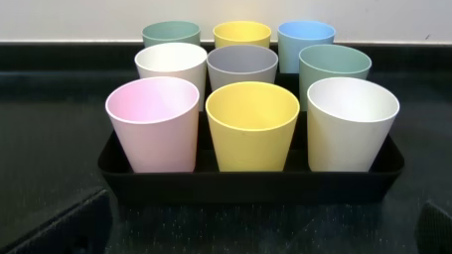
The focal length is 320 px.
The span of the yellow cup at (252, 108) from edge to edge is 66 mm.
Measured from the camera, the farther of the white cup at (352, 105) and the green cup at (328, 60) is the green cup.
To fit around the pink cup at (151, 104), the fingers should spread 65 mm.
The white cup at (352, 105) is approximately 64 mm in width.
